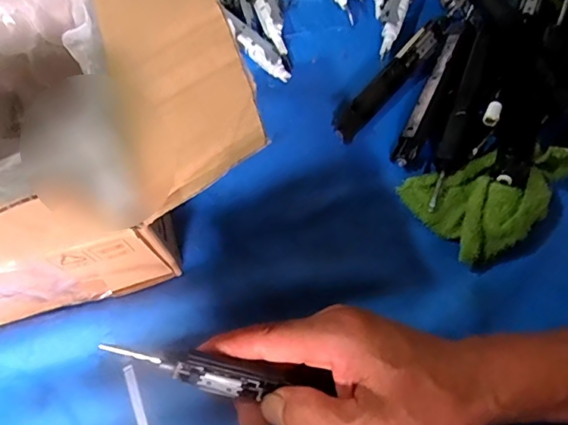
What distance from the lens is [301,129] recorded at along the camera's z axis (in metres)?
0.399

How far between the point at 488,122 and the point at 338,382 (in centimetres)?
21.3

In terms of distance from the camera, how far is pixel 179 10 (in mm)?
288

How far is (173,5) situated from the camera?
0.290 m

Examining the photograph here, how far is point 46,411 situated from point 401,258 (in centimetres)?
25.3

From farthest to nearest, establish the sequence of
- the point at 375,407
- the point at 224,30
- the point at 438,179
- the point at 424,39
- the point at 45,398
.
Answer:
the point at 424,39
the point at 438,179
the point at 45,398
the point at 224,30
the point at 375,407

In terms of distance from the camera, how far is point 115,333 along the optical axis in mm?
336

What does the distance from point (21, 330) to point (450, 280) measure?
29.1 cm

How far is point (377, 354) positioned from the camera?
256 millimetres

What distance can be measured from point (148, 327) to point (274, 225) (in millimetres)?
112

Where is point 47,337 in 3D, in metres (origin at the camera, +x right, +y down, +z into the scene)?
(-0.158, 0.084, 0.336)

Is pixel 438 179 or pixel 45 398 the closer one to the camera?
pixel 45 398

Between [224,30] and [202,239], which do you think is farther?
[202,239]

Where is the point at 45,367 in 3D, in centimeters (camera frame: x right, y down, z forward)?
(-15.5, 10.2, 32.9)

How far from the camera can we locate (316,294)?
344mm

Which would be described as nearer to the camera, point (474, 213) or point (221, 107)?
point (221, 107)

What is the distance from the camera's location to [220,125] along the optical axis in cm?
26.5

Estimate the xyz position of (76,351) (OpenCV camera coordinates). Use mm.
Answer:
(-137, 91, 332)

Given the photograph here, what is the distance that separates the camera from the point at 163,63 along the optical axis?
283 millimetres

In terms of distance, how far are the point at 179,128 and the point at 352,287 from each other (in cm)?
16.1

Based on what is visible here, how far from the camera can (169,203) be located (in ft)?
0.859

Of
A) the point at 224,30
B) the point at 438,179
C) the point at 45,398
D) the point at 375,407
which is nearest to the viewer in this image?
the point at 375,407

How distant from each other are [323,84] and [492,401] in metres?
0.264
